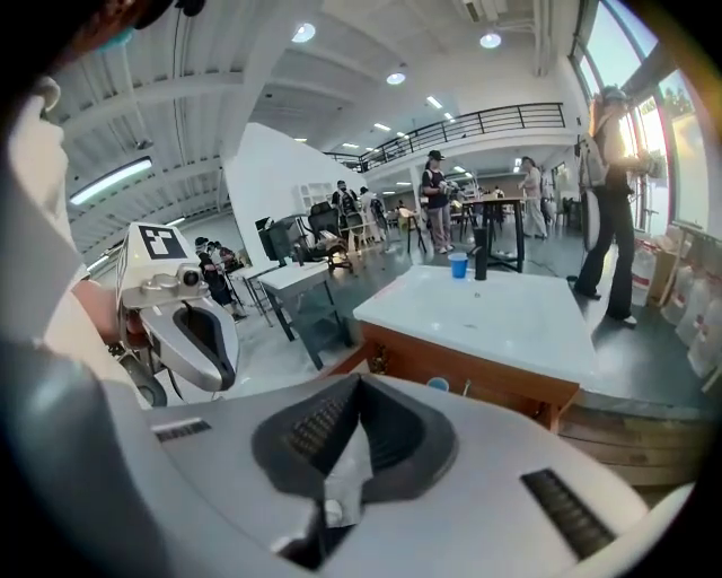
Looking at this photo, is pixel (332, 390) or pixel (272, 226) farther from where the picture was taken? pixel (272, 226)
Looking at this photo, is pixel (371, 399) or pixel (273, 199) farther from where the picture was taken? pixel (273, 199)
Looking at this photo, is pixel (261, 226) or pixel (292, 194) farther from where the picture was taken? pixel (292, 194)
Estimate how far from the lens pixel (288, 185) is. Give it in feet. 10.2
